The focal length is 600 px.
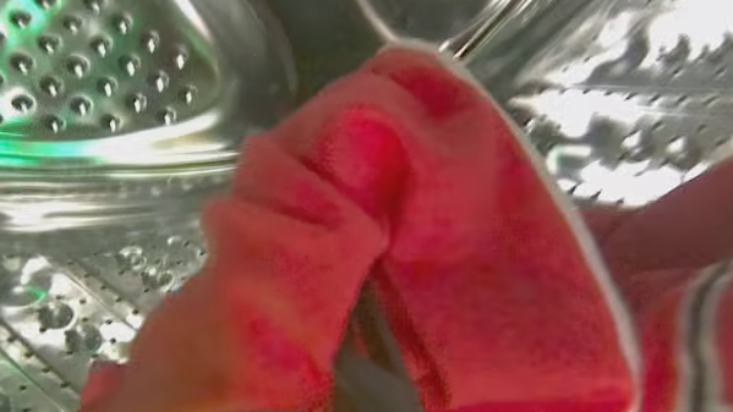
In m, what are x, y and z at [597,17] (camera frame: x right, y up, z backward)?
(0.113, 0.092, -0.308)

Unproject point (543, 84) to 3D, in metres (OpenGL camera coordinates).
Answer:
(0.091, 0.062, -0.321)

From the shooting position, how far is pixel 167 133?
0.326 metres

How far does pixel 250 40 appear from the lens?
307 millimetres

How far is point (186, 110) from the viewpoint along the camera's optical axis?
32.4 centimetres

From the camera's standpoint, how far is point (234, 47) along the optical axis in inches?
12.09

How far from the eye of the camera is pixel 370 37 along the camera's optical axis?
318mm

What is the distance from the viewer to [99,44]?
28.6 cm

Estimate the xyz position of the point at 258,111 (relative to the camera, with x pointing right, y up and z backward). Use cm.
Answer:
(-6.1, 5.2, -33.9)

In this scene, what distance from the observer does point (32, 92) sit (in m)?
0.283

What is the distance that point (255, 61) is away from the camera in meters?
0.316

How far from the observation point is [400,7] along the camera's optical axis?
1.018 feet
